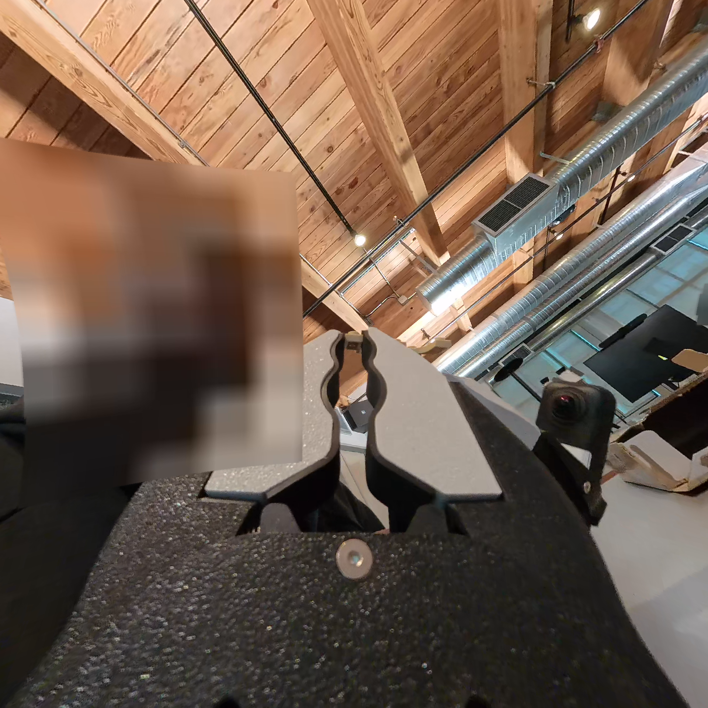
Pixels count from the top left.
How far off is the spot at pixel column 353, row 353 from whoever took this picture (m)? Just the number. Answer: 3.892
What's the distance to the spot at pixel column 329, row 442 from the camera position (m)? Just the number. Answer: 0.075
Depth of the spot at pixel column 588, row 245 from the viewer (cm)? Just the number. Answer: 447.9
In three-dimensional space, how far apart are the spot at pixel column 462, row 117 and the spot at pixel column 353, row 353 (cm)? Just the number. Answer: 263.7
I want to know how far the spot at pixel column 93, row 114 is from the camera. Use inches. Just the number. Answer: 65.3
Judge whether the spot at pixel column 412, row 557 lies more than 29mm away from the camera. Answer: yes
